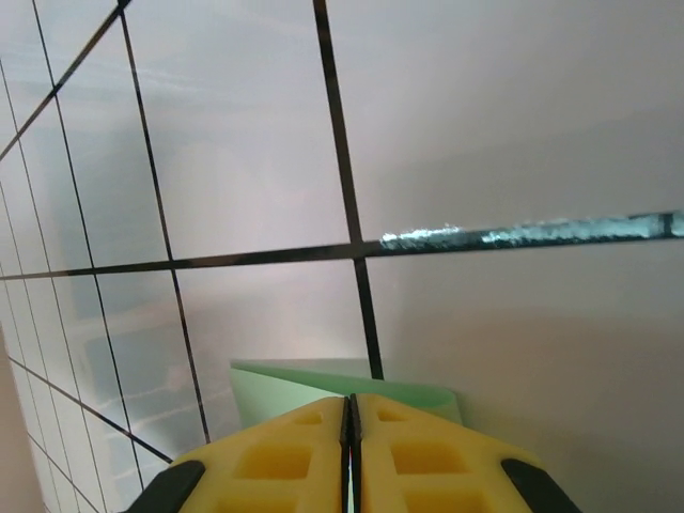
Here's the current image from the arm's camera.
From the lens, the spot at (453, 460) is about 6.7 cm away.
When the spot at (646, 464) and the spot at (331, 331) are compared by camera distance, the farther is the spot at (331, 331).
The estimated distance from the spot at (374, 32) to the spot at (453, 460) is 8.3 cm.
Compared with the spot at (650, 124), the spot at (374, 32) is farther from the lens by 2.8 cm.
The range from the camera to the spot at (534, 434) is 8.0 cm.
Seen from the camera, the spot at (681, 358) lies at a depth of 6.3 cm.
